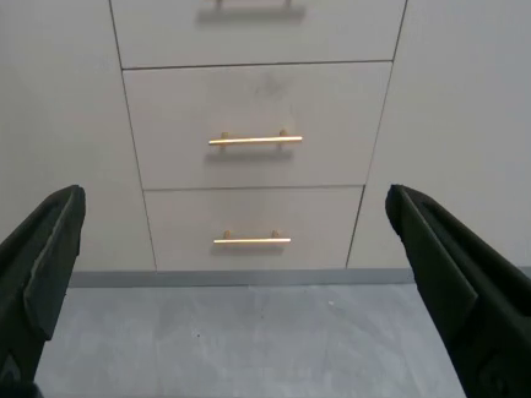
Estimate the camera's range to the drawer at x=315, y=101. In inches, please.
It's roughly 24.3 inches from the lens.

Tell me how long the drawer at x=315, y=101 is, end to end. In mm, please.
392 millimetres end to end.

